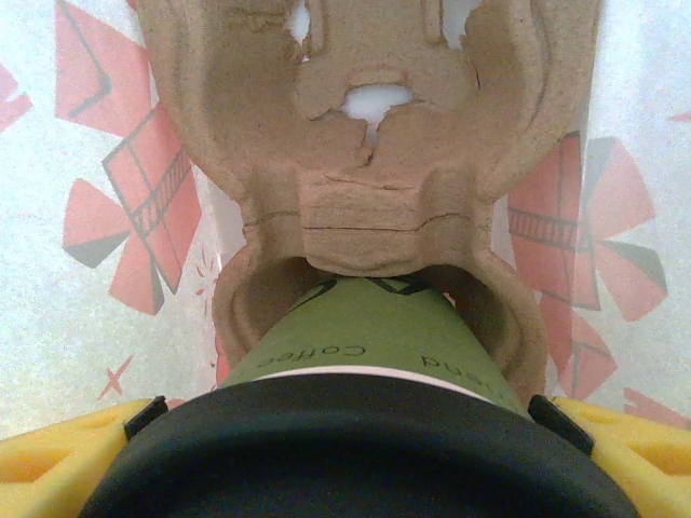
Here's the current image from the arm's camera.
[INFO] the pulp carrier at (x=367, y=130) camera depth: 146 millimetres
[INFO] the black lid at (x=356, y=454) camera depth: 51 millimetres
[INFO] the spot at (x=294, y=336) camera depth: 82 millimetres
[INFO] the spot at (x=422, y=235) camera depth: 114 millimetres
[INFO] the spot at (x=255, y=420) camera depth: 52 millimetres
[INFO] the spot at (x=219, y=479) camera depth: 53 millimetres
